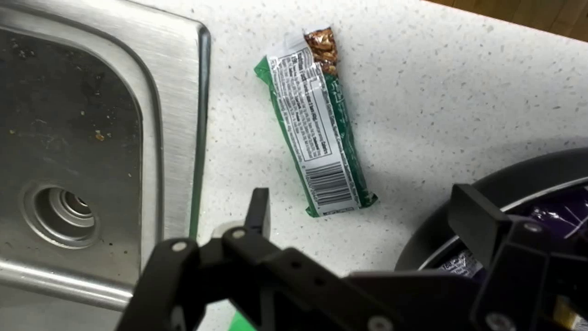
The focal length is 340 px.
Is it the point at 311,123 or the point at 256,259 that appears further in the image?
the point at 311,123

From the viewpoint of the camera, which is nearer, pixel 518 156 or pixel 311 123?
pixel 311 123

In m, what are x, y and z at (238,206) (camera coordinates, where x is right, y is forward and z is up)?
(-0.049, 0.278, -0.037)

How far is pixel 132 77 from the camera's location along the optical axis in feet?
0.785

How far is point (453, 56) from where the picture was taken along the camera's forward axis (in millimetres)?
211

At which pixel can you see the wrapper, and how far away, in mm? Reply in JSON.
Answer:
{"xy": [313, 133], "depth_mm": 217}

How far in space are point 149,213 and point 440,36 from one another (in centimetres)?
26.4

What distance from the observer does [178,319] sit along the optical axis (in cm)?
8.5

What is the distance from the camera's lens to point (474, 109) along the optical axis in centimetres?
22.5

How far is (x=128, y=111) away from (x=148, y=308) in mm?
361

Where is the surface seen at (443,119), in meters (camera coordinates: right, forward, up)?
(0.100, 0.230, 0.029)

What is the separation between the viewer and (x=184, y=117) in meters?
0.242

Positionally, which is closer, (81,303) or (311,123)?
(311,123)

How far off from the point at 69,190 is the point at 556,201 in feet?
1.763

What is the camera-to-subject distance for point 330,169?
226mm

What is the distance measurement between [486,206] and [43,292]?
620 mm

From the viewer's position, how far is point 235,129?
247 millimetres

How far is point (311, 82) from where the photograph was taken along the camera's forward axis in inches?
8.08
